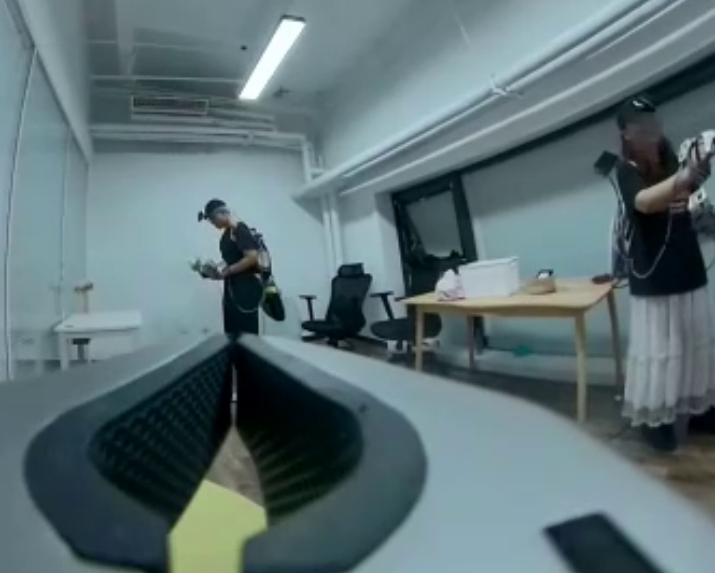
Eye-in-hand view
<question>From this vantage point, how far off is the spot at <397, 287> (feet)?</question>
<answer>12 ft</answer>
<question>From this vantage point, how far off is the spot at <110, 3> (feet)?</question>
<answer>5 ft</answer>
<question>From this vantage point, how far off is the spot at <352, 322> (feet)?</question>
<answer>11 ft</answer>
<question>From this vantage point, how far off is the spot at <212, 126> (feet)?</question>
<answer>10 ft</answer>
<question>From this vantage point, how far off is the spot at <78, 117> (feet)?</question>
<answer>6 ft</answer>
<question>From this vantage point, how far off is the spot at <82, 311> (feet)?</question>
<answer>7 ft</answer>
